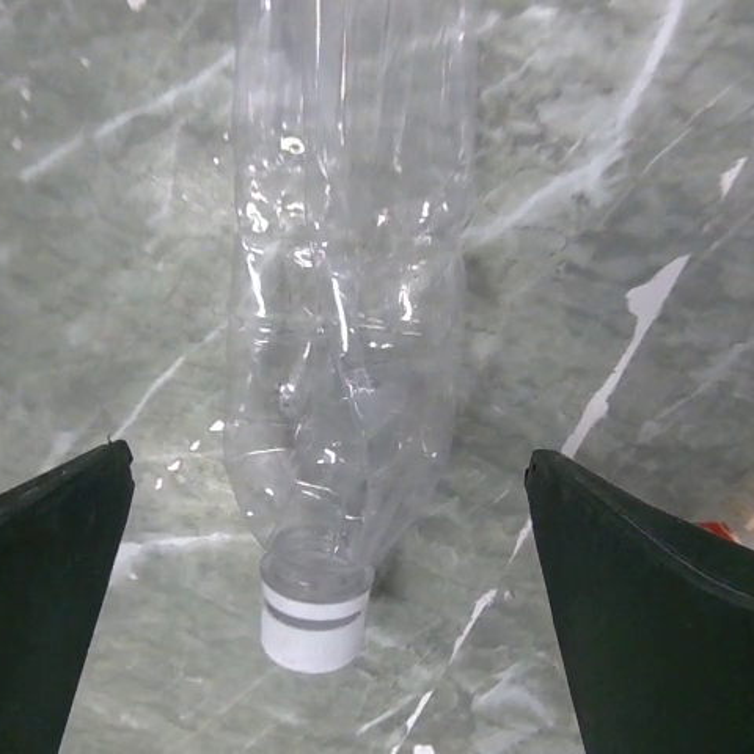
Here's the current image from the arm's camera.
<question>What is the lateral distance, with direction, from the gripper tips to the bottle cap at pixel [308, 632], in inches? Use signs: + is right.</question>
<answer>-0.2</answer>
<question>What distance is the bottle cap at pixel [308, 632] from the camera at, in inches?</question>
<answer>7.3</answer>
